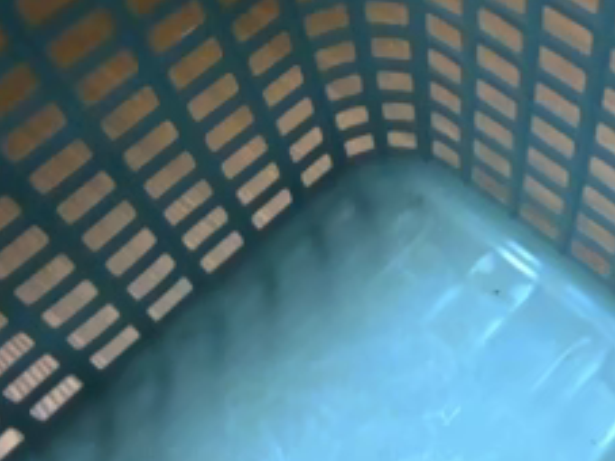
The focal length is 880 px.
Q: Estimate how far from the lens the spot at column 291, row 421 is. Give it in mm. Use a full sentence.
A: In camera coordinates, the spot at column 291, row 421 has a depth of 462 millimeters.
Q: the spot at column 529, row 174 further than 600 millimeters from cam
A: no
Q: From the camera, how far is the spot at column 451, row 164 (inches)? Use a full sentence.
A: Seen from the camera, the spot at column 451, row 164 lies at a depth of 19.6 inches.
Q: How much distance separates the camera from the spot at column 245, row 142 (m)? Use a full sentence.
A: In camera coordinates, the spot at column 245, row 142 has a depth of 0.459 meters.
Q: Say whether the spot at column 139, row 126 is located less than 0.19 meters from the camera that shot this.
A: no
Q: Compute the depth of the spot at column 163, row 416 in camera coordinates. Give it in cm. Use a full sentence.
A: In camera coordinates, the spot at column 163, row 416 has a depth of 47.5 centimeters.
